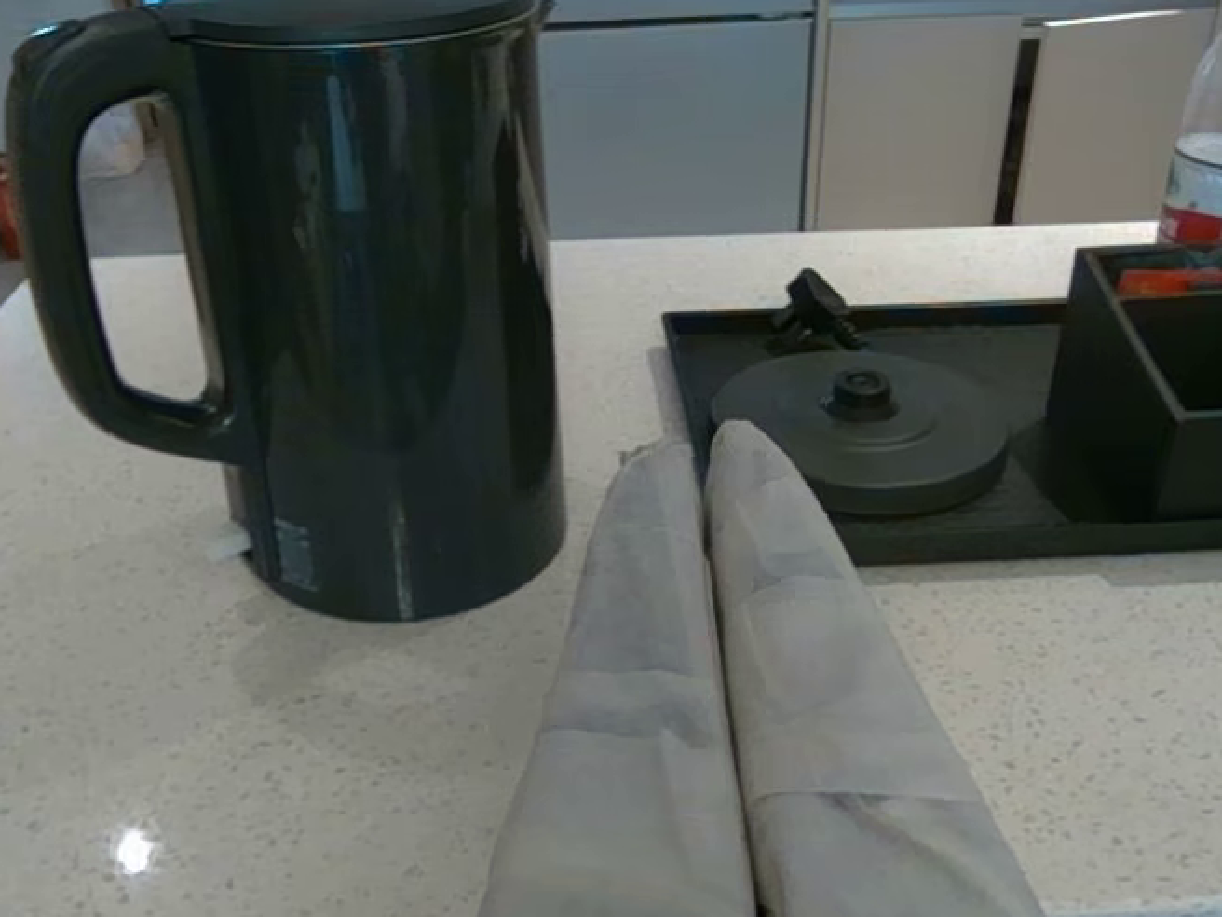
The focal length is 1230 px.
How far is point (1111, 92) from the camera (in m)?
2.09
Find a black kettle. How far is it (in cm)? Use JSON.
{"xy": [341, 77], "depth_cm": 38.7}
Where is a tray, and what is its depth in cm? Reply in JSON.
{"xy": [1045, 515], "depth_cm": 55.3}
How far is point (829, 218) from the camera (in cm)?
220.8
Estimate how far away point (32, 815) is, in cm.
41.6
